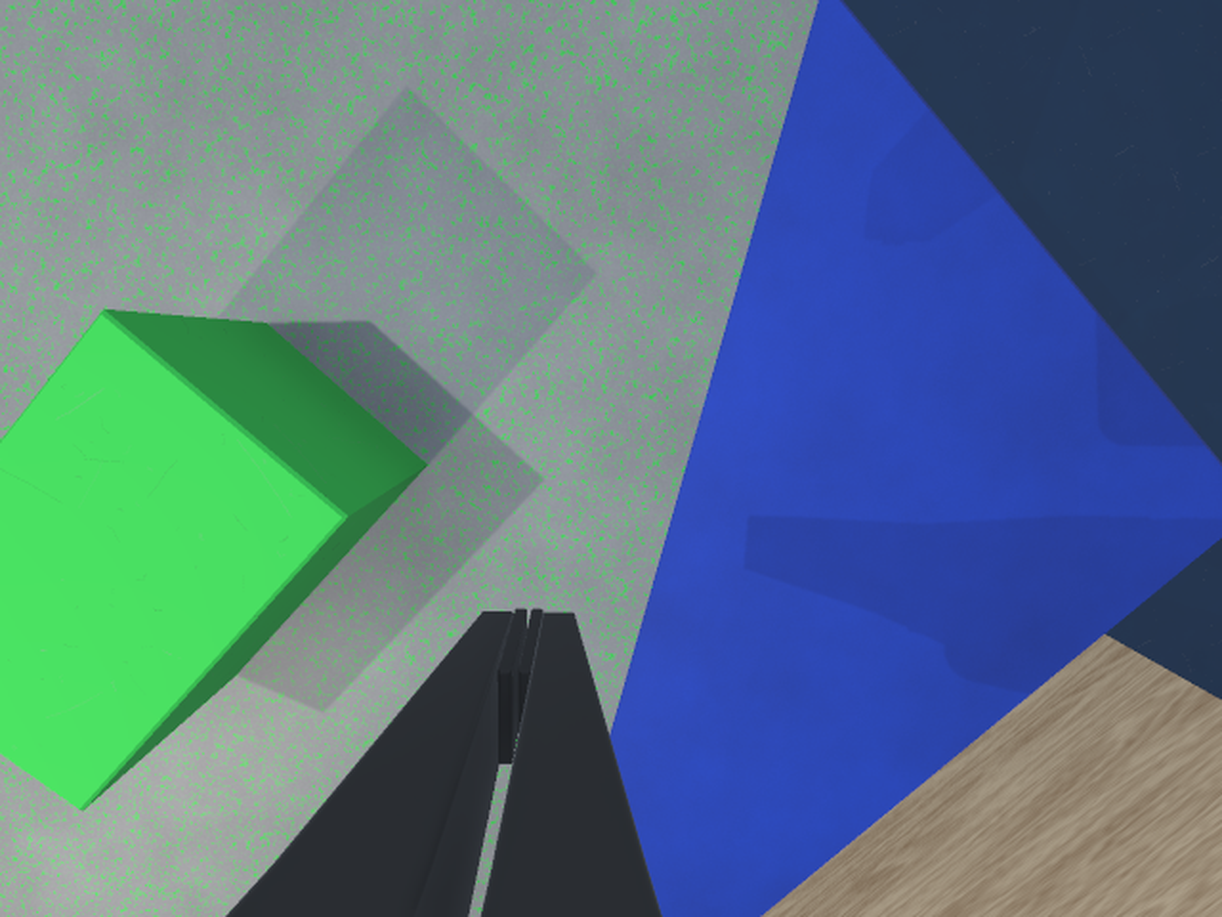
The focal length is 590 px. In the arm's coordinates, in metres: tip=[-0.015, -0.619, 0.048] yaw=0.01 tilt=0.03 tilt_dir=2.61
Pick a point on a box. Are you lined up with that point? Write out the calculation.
Box: pixel (167, 530)
Going straight down, the gripper lands at: (563, 510)
Offset right in the image ≈ -0.085 m
Offset up in the image ≈ 0.011 m, ignoring height (the point only appears below the landing spot because of the viewpoint)
Image right, in the arm's axes = (cos(yaw), sin(yaw)) = (cos(0.01), sin(0.01)) = (1.000, 0.010)
Image up, in the arm's axes = (-sin(yaw), cos(yaw)) = (-0.010, 1.000)
Move = offset right * image right + offset up * image up = -0.085 * (1.000, 0.010) + 0.011 * (-0.010, 1.000) = (-0.085, 0.010) m
New position = tip + move = (-0.015, -0.619) + (-0.085, 0.010) = (-0.100, -0.609) m
Length of the move = sqrt((-0.085)^2 + 0.010^2) = 0.086 m
Lined up (within 0.02 m)? 0.086 >= 0.02, so no
